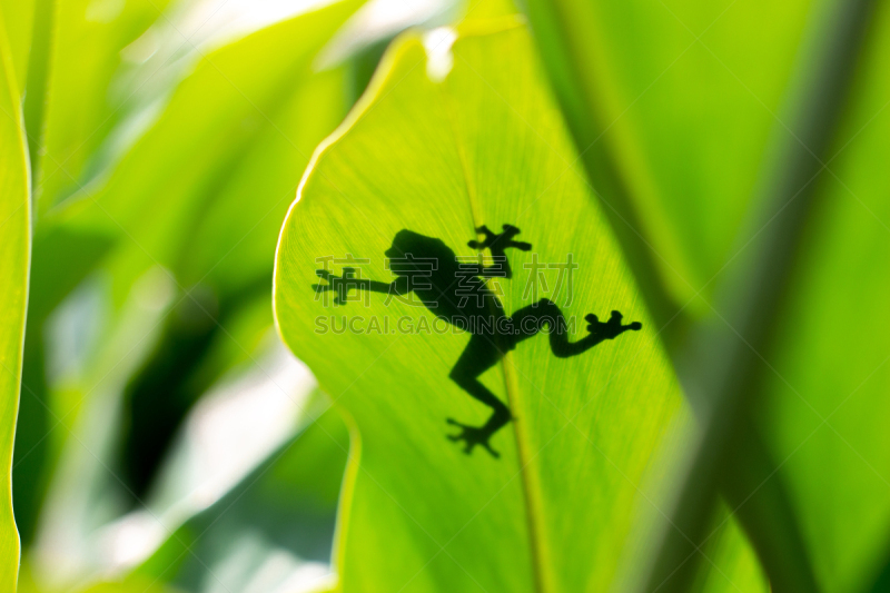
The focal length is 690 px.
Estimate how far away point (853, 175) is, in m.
0.157
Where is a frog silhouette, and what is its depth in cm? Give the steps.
Location: (473, 312)
Edges: (319, 269), (577, 354)
Apparent size = sqrt((577 - 319)^2 + (354 - 269)^2) = 272 px
Actual size ≈ 7.0 cm
Depth = focal length * actual size / apparent size = 690 * 7.0 / 272 = 17.8 cm
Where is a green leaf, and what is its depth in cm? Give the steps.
Location: (407, 373)
Edges: (412, 39), (527, 586)
Apparent size = sqrt((527 - 412)^2 + (586 - 39)^2) = 559 px
Actual size ≈ 14.5 cm
Depth = focal length * actual size / apparent size = 690 * 14.5 / 559 = 17.9 cm
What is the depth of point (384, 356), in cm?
17.9
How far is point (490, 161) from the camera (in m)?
0.162
